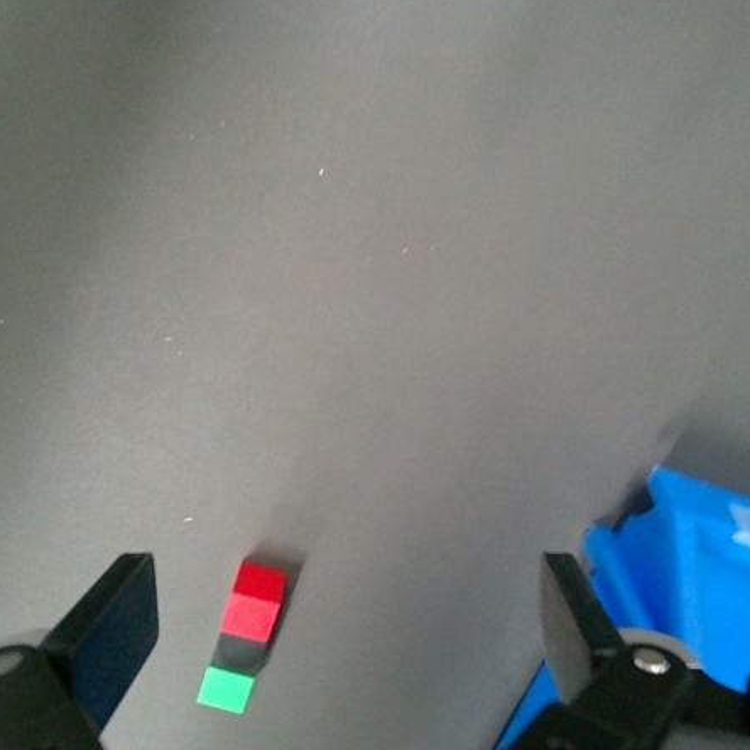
In reality, the red cube @ (255, 602) is 35 millimeters wide.
The distance between the lens and the green cube @ (225, 690) is 485 millimeters.
Measured from the camera, the red cube @ (255, 602) is 445 millimeters away.
